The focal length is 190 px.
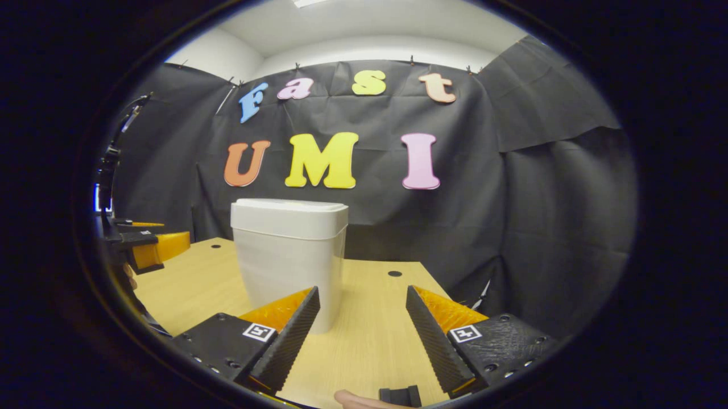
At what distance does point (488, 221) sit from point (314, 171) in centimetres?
87.5

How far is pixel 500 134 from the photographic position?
64.9 cm

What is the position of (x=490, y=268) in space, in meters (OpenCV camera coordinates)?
(0.626, 0.328, 0.718)

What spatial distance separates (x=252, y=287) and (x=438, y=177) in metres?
0.801

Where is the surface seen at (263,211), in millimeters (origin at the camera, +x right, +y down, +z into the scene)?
(-156, 0, 244)

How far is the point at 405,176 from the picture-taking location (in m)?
0.771

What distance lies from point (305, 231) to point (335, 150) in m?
0.673

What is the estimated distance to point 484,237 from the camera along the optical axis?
725mm

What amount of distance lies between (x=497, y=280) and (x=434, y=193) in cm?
61.0

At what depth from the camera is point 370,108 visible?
805 mm

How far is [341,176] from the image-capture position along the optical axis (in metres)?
0.815

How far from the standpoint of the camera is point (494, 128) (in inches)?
26.51

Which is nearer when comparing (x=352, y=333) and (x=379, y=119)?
(x=352, y=333)

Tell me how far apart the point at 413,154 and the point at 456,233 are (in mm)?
460

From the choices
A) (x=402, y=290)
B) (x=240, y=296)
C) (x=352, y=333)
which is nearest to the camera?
(x=352, y=333)

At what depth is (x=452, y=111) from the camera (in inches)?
28.53

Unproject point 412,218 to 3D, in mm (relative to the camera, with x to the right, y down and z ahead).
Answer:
(204, 39, 790)

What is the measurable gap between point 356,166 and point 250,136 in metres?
0.702

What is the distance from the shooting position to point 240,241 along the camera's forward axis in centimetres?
25.3

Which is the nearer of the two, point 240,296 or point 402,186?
point 240,296

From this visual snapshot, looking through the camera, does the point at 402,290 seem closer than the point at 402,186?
Yes

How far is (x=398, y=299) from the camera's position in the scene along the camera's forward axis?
0.465m

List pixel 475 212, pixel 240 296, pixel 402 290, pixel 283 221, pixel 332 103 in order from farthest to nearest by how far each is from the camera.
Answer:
pixel 332 103 > pixel 475 212 > pixel 402 290 > pixel 240 296 > pixel 283 221
